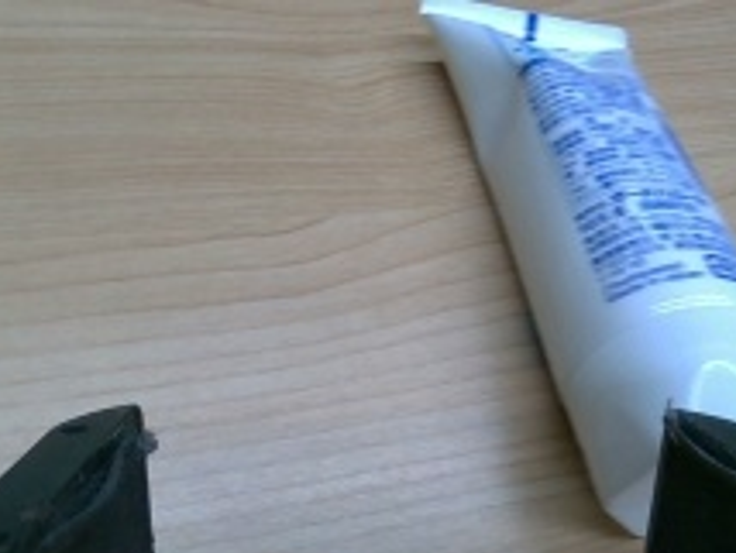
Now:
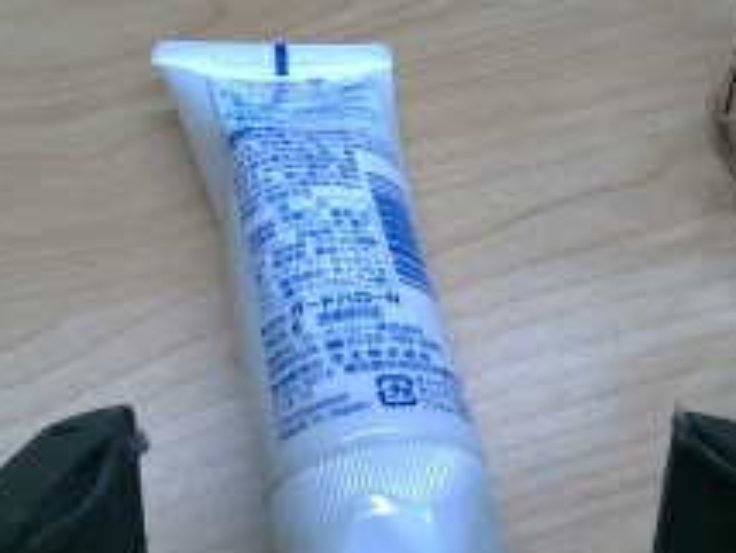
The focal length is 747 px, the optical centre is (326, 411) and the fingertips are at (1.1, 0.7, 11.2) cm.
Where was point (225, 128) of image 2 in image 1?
[515, 61]
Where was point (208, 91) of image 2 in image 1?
[488, 34]
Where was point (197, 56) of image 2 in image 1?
[463, 10]
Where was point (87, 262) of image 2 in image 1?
[352, 173]
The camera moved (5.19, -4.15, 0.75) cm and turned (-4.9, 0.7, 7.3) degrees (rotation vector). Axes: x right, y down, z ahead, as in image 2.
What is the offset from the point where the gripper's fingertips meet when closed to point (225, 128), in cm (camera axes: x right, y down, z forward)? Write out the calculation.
In image 1: (515, 61)
Lens distortion: small
Without the rotation = (515, 61) rotated by (4.9, -0.7, -7.3) degrees = (462, -41)
Disparity in x = 462 - 225 = 237 px
Pixels from centre = 462 - 326 = 136 px
Depth = (focal length × move right - pixels from centre × move ahead) / disparity = (747 × 5.19 - 136 × 0.75) / 237 = (3876.93 - 102) / 237 = 3774.93 / 237 = 15.9 cm
Right of the camera = (x - centre x) × depth / focal length = (225 - 326) × 15.9 / 747 = -2.1 cm
Down from the camera = (y - centre y) × depth / focal length = (128 - 411) × 15.9 / 747 = -6.0 cm
From the fingertips = (right, down, depth) - fingertips = (-2.1, -6.0, 15.9) - (1.1, 0.7, 11.2) = (-3.2, -6.7, 4.7) cm
If I closed now, would that point be between the fingertips? no
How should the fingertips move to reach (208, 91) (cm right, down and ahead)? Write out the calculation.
In image 1: (488, 34)
Lens distortion: small
Without the rotation = (488, 34) rotated by (4.9, -0.7, -7.3) degrees = (431, -67)
Disparity in x = 431 - 208 = 223 px
Pixels from centre = 431 - 326 = 105 px
Depth = (focal length × move right - pixels from centre × move ahead) / disparity = (747 × 5.19 - 105 × 0.75) / 223 = (3876.93 - 78.75) / 223 = 3798.18 / 223 = 17.0 cm
Right of the camera = (x - centre x) × depth / focal length = (208 - 326) × 17.0 / 747 = -2.7 cm
Down from the camera = (y - centre y) × depth / focal length = (91 - 411) × 17.0 / 747 = -7.3 cm
From the fingertips = (right, down, depth) - fingertips = (-2.7, -7.3, 17.0) - (1.1, 0.7, 11.2) = (-3.8, -8.0, 5.8) cm
If I closed now, would that point be between the fingertips? no
